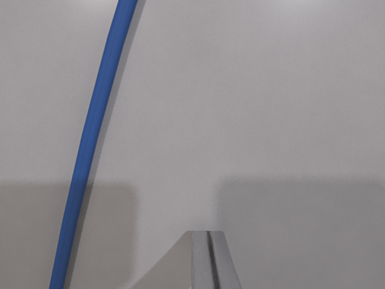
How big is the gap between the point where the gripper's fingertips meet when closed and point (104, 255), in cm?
4.4

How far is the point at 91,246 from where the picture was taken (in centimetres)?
10.2

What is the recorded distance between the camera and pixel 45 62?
3.37 inches

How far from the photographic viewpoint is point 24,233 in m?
0.100

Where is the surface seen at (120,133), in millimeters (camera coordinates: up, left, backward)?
(4, 27, -91)

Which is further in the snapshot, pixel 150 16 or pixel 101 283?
pixel 101 283

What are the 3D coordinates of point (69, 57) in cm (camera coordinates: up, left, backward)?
(3.0, 4.3, -8.5)

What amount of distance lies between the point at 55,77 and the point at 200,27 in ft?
0.179

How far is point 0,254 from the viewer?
102 millimetres

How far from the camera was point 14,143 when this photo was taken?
92 millimetres

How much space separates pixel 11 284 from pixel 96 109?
3.47 inches

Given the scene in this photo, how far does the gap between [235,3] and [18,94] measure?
8.3 cm

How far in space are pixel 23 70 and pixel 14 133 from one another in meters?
0.024

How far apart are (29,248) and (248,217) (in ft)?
0.303

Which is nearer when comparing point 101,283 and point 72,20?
point 72,20

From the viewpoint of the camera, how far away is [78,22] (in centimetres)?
8.3

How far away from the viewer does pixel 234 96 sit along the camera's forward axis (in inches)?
3.50

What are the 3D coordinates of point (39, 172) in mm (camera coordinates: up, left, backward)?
(-11, 60, -94)

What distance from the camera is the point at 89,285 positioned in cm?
10.6

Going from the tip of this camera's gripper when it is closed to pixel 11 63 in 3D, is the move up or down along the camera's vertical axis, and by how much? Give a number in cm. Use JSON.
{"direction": "up", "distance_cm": 6.8}

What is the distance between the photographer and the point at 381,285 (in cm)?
10.7

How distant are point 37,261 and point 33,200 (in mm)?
28

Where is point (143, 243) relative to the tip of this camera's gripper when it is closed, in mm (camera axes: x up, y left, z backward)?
(-2, 26, -5)
